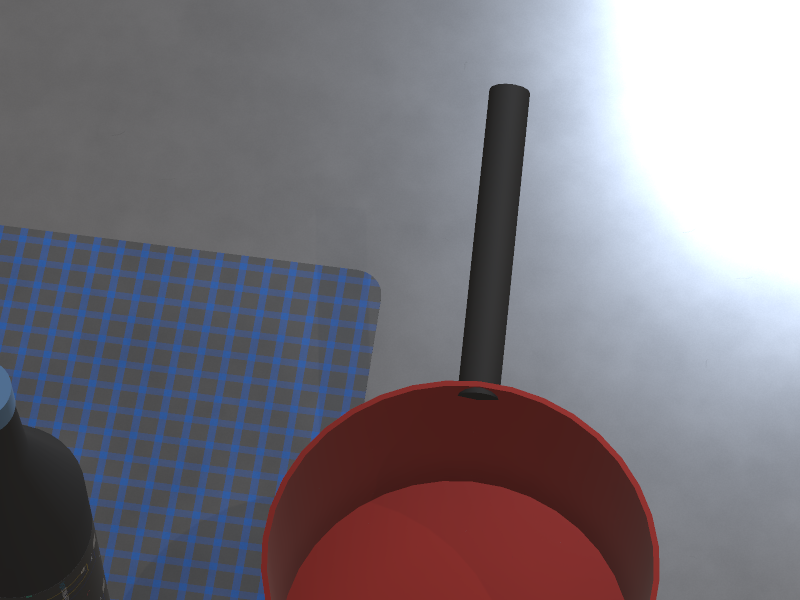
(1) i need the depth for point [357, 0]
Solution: Close to 179 cm.
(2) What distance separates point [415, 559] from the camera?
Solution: The depth is 161 cm.
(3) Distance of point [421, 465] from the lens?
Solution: I'd say 162 cm.
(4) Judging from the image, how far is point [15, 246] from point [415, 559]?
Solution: Roughly 30 cm in a straight line.
